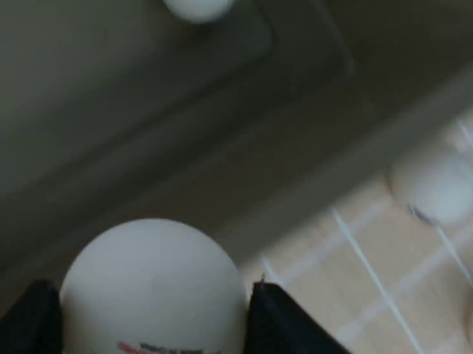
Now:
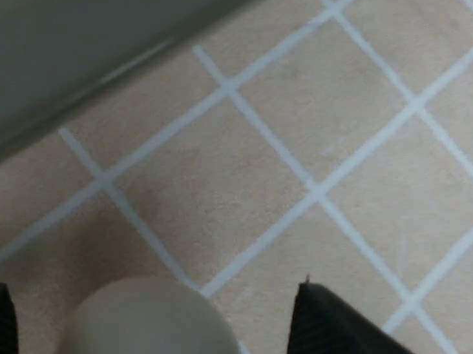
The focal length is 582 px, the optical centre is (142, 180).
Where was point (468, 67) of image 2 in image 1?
[324, 248]
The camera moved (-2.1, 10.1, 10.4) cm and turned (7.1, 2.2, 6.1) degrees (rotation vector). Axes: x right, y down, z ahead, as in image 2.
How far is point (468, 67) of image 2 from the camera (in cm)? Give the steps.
Match in image 1: (324, 248)
Lens distortion: small
Corrected for the turn = (324, 248) rotated by (-7.1, -2.2, -6.1) degrees = (313, 302)
Shift in y = 302 - 67 = 235 px
Pixels from centre = 302 - 180 = 122 px
Depth = (focal length · move down - pixels from centre · move ahead) / shift = (582 · 10.1 - 122 · 10.4) / 235 = (5878.2 - 1268.8) / 235 = 4609.4 / 235 = 19.6 cm
